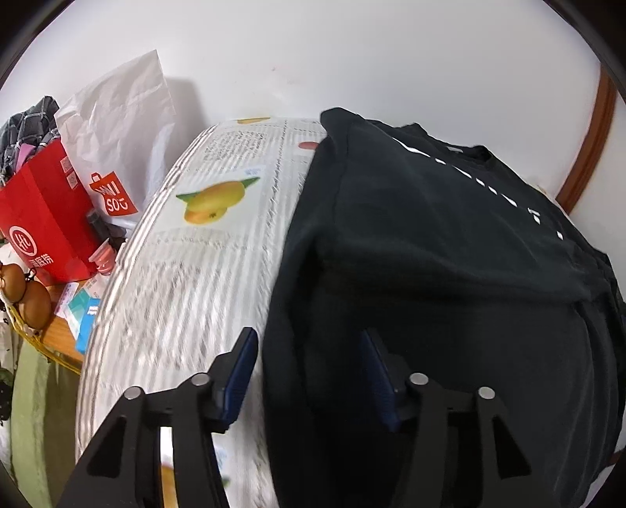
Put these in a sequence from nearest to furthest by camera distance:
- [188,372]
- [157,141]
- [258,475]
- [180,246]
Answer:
1. [258,475]
2. [188,372]
3. [180,246]
4. [157,141]

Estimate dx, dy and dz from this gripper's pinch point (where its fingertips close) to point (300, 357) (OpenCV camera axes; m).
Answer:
(-0.004, 0.011, -0.007)

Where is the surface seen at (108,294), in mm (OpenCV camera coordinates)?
(-147, 17, 132)

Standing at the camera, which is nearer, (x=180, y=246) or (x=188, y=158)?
(x=180, y=246)

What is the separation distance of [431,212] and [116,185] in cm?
45.5

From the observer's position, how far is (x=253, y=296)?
14.3 centimetres

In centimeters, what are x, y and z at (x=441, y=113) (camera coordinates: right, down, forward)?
(26.3, -31.2, 35.2)

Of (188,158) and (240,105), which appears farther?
(240,105)

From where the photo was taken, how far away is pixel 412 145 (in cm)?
29.7

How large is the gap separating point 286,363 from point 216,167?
233 mm

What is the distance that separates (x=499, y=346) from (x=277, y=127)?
402 mm

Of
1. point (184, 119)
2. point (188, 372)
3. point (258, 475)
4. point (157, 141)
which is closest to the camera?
point (258, 475)

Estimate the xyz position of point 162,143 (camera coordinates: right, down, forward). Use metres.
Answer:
(-0.251, -0.219, 0.316)

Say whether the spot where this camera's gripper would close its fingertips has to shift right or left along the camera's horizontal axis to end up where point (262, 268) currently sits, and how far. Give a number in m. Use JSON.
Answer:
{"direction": "left", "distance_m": 0.030}

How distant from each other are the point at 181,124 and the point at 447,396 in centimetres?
49.6

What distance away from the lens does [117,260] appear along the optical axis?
0.501 feet

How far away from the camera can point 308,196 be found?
0.615ft

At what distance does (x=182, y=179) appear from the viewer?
22.9cm

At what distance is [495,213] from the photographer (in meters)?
0.240

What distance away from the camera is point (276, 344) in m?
0.119

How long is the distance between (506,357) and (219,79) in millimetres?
539

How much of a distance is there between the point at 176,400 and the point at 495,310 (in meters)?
0.218

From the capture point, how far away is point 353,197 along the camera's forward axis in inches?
7.25

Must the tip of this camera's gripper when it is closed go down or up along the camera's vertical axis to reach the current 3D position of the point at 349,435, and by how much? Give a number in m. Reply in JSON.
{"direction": "down", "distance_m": 0.049}

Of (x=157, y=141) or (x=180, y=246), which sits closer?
(x=180, y=246)

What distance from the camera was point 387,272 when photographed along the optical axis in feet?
0.499

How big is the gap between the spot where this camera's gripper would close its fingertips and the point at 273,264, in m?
0.054
